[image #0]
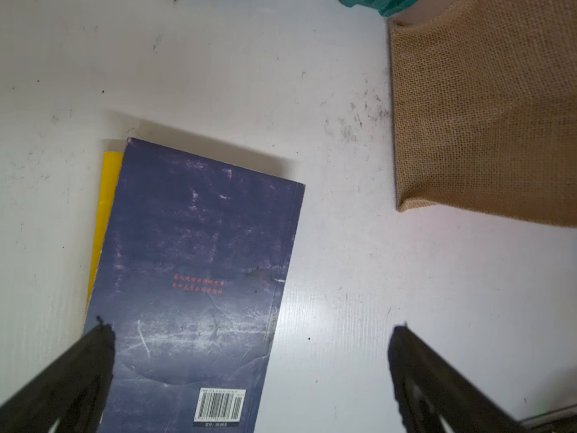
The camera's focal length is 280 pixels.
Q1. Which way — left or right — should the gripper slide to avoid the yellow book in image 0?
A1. right

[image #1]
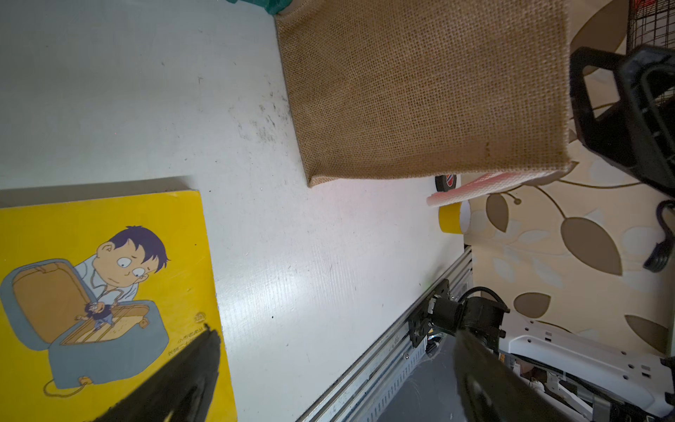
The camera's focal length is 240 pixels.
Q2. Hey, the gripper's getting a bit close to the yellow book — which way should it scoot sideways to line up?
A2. left

